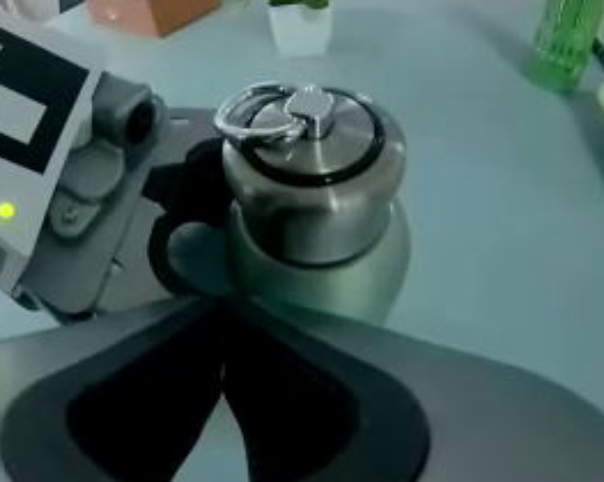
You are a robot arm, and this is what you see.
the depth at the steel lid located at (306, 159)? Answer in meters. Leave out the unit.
0.087
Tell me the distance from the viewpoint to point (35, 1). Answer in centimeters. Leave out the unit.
120.5
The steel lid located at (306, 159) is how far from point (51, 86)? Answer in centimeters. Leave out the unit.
9.4
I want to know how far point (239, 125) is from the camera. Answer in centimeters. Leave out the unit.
9.0
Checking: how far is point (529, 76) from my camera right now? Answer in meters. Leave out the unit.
0.310
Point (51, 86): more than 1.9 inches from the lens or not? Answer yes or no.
Yes
